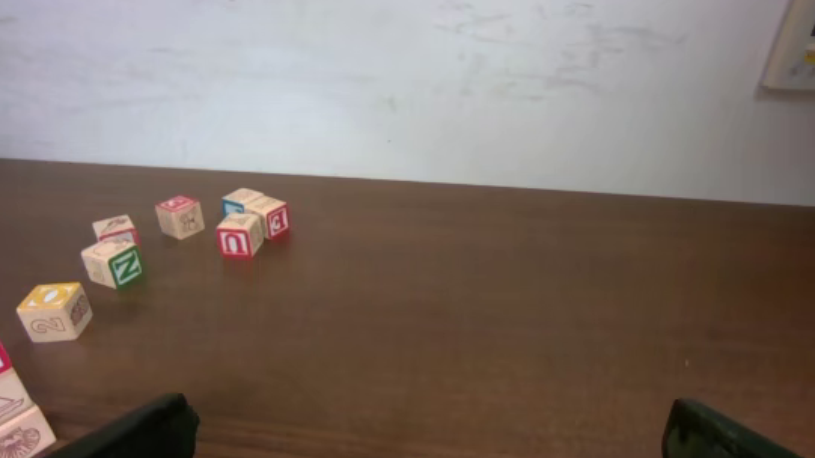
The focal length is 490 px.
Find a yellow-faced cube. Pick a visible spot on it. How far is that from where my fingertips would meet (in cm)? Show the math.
Where the fingertips would meet: pixel (425, 420), depth ≈ 9.5 cm
Yellow-faced cube: pixel (54, 311), depth ≈ 33.9 cm
Forward = object depth - fingertip depth = 33.9 - 9.5 = 24.4 cm
Right of the fingertips ≈ -26.0 cm
Down from the fingertips ≈ 1.4 cm
Straight-line distance = √(forward² + right² + down²) = √(24.4² + (-26.0)² + 1.4²) = 35.7 cm
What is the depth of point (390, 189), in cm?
60.9
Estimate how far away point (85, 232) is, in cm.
48.7
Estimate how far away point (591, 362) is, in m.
0.354
